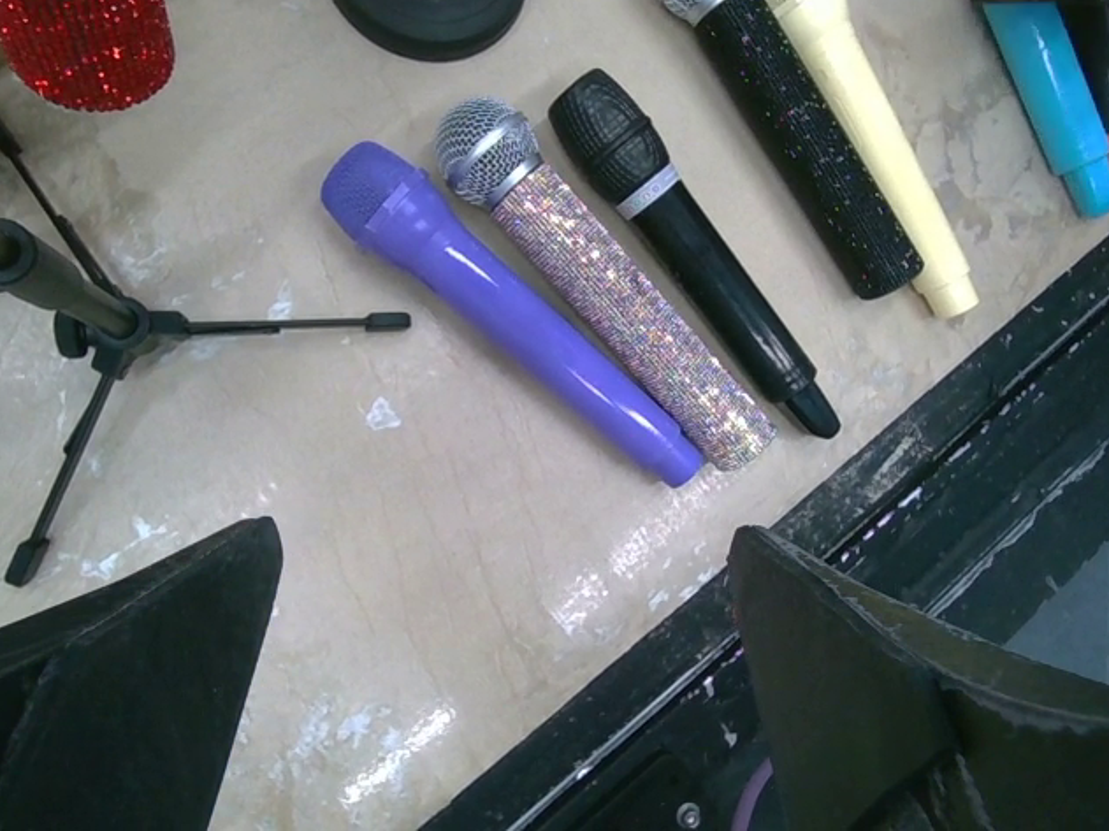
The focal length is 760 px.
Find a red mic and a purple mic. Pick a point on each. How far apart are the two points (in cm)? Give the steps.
Red mic: pixel (83, 36), depth ≈ 17.0 cm
Purple mic: pixel (384, 199), depth ≈ 34.4 cm
Gap across the image ≈ 3.5 cm
Depth gap = 34.4 − 17.0 = 17.4 cm
Distance = √(gap across the image² + depth gap²) = √(3.5² + 17.4²) = 17.7 cm
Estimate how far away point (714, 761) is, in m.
0.416
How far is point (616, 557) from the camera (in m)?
0.412
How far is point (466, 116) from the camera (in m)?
0.356
